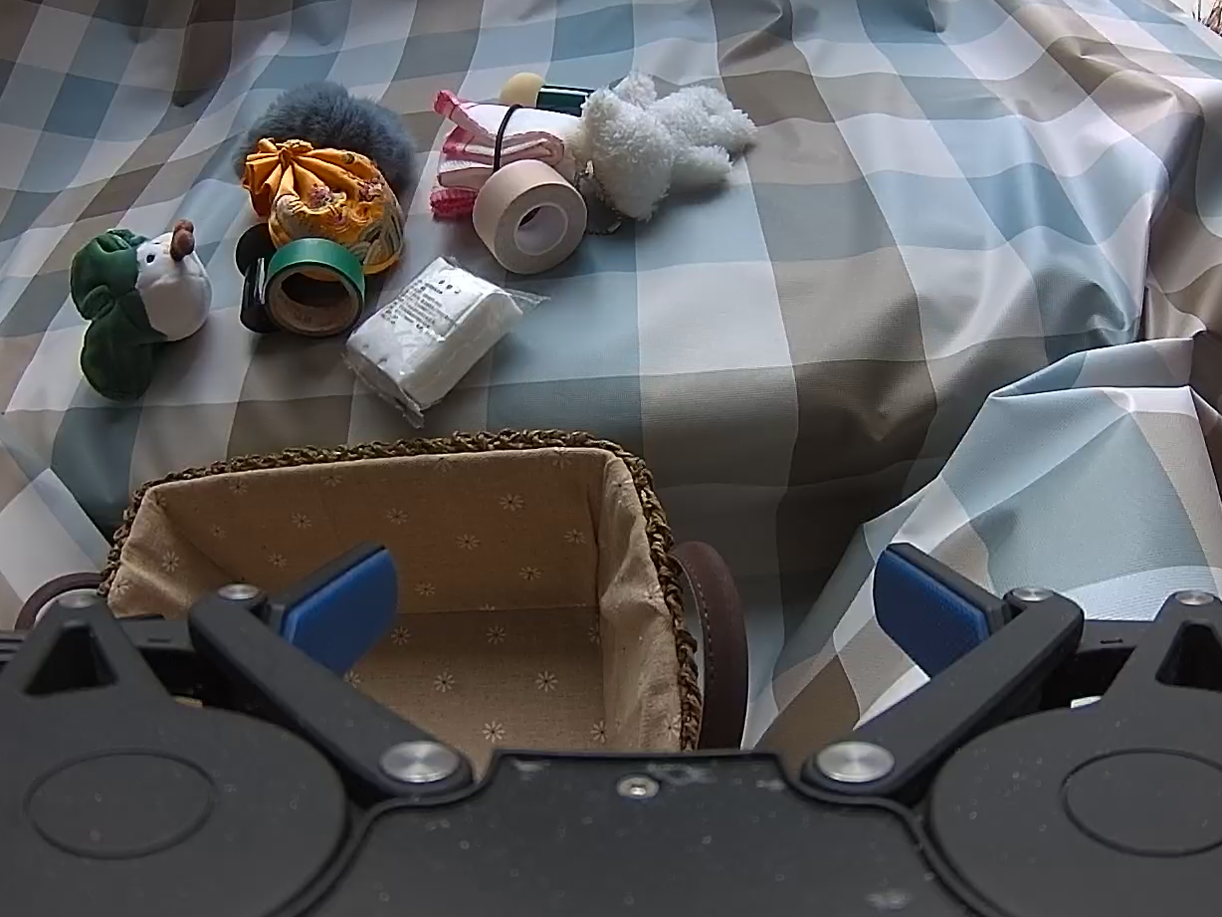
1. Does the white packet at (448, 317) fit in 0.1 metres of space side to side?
yes
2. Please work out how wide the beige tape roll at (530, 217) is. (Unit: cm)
approximately 4.7 centimetres
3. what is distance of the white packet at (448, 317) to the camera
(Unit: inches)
approximately 11.5 inches
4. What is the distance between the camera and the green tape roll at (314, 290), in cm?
approximately 32.3 centimetres
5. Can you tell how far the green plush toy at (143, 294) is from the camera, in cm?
approximately 29.8 centimetres
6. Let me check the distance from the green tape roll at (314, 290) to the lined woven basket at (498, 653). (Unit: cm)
approximately 18.6 centimetres
